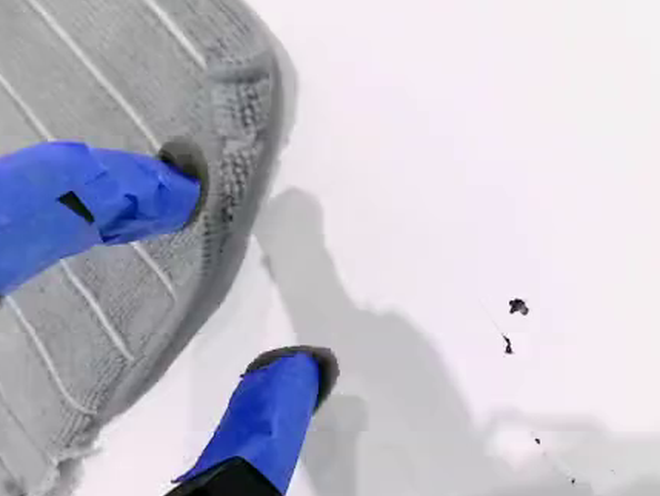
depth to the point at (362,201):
153mm
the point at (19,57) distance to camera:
202mm
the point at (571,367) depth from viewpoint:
131mm
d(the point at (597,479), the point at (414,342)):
45mm
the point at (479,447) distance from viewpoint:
143mm
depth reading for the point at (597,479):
130mm
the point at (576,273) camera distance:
129mm
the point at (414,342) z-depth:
149mm
